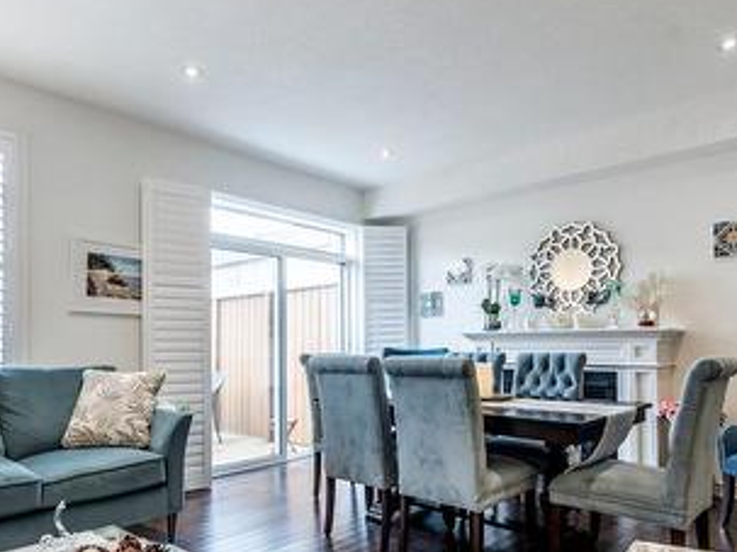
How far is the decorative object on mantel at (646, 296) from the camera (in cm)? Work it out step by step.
Edges: (653, 272), (641, 327)
Physical size ≈ 41.9 cm
Size in the image = sqrt((653 - 641)^2 + (327 - 272)^2) = 56 px
Focal length ≈ 570 px
Distance = focal length * physical size / size in the image = 570 * 41.9 / 56 = 426.5 cm
